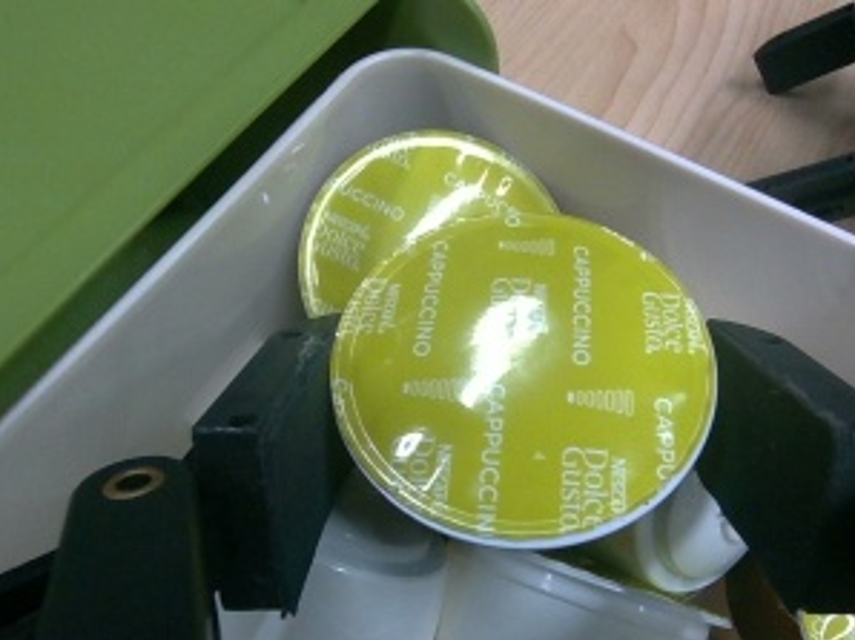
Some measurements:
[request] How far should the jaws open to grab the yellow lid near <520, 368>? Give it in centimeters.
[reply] 4.7
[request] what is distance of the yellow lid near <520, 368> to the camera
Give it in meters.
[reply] 0.075
